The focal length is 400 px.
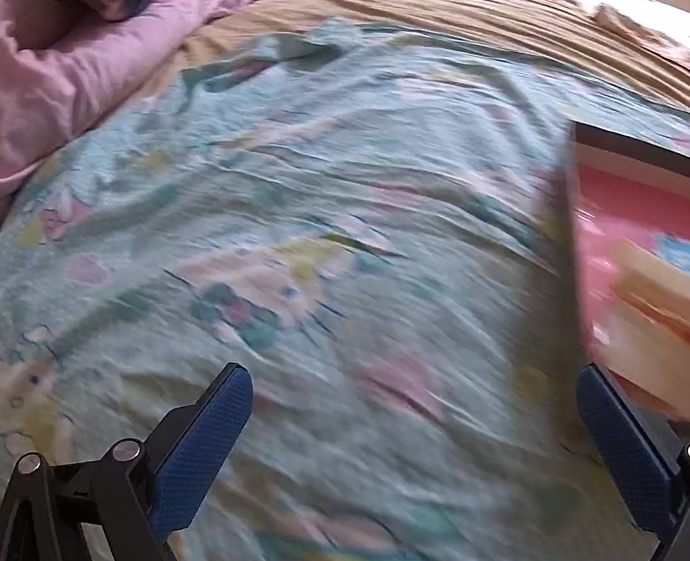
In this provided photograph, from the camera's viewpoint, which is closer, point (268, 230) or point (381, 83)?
point (268, 230)

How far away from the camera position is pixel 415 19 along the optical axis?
1.663 feet

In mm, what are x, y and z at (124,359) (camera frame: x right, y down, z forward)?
(-120, 43, 189)

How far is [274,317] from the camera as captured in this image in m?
0.199

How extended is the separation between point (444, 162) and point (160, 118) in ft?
0.913

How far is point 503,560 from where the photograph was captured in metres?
0.122

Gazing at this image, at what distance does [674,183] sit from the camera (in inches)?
9.55

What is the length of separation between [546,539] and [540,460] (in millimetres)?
37

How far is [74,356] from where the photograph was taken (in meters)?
0.190

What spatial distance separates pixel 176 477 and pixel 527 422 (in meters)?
0.149

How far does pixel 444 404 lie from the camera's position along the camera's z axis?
0.167m

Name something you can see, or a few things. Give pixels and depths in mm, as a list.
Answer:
- bedspread (348, 210): 254 mm

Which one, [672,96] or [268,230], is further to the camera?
[672,96]

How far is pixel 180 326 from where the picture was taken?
0.198 m

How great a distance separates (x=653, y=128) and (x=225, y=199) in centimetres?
44.5

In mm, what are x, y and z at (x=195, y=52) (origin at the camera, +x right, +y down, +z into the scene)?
(-236, -327, 492)

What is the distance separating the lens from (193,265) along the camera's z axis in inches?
8.89

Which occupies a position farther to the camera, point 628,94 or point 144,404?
point 628,94
